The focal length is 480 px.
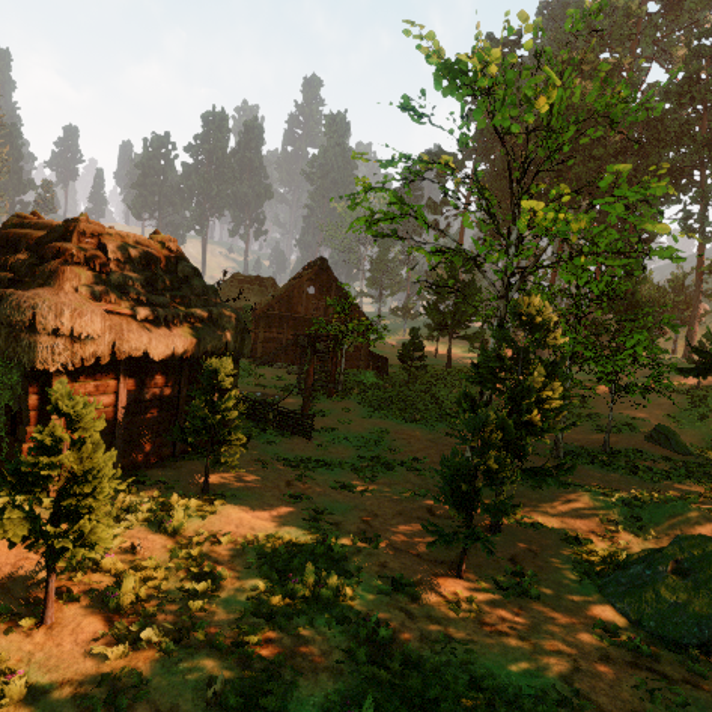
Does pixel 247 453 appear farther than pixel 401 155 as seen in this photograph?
Yes

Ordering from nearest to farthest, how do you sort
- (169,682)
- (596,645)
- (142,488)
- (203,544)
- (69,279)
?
(169,682) < (596,645) < (203,544) < (69,279) < (142,488)

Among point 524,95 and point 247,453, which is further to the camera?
point 247,453

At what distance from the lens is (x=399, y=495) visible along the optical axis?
14.4 m

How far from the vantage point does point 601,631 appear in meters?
8.69

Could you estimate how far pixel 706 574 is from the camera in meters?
9.31

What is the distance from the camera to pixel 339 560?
1020 cm

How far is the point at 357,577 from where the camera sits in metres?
9.66

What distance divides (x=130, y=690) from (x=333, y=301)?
64.1 ft

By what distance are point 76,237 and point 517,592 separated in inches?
522

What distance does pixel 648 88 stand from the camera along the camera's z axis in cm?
6255

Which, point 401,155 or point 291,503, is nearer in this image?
point 291,503

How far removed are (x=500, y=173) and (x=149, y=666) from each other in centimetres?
5625

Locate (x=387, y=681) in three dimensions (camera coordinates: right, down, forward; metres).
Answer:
(0.48, 4.79, 7.03)

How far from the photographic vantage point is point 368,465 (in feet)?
54.7

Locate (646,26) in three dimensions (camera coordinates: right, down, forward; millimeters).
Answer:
(32651, -36885, 52992)

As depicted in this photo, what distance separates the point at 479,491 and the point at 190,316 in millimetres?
9324

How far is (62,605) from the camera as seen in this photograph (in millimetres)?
7932

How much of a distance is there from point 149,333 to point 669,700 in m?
12.9

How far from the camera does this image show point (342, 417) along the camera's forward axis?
21.3m

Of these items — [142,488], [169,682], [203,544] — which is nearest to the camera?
[169,682]

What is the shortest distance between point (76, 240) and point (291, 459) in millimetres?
9134

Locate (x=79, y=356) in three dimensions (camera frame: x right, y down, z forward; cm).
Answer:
(-623, 1, 1115)
